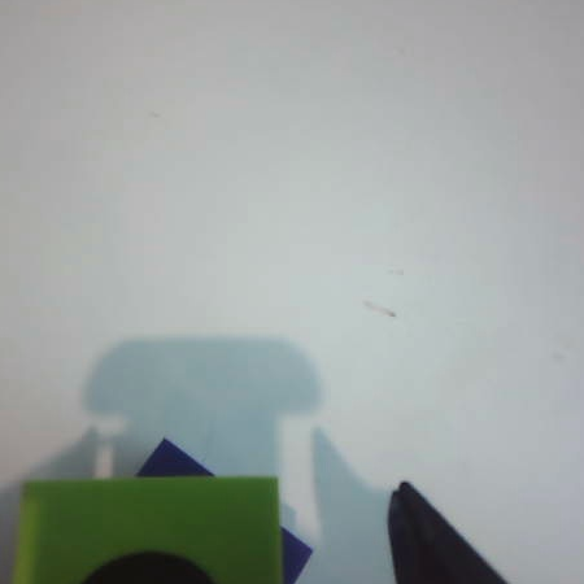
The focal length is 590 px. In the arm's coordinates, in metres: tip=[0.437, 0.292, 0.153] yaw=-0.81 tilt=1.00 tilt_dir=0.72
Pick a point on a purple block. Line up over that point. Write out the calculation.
Purple block: pixel (168, 460)
Spot straight below the gripper: (188, 531)
Error right in the image ~ -0.007 m
Error up in the image ~ 0.016 m
Image right, in the arm's axes = (cos(yaw), sin(yaw)) = (cos(-0.81), sin(-0.81)) = (0.689, -0.724)
Image up, in the arm's axes = (-sin(yaw), cos(yaw)) = (0.724, 0.689)
Move = error right * image right + error up * image up = -0.007 * (0.689, -0.724) + 0.016 * (0.724, 0.689) = (0.007, 0.016) m
Goal = tip + move = (0.437, 0.292) + (0.007, 0.016) = (0.444, 0.308) m
Distance to move = sqrt(0.007**2 + 0.016**2) = 0.017 m
Lined up to begin with (within 0.02 m)? 0.017 < 0.02, so yes
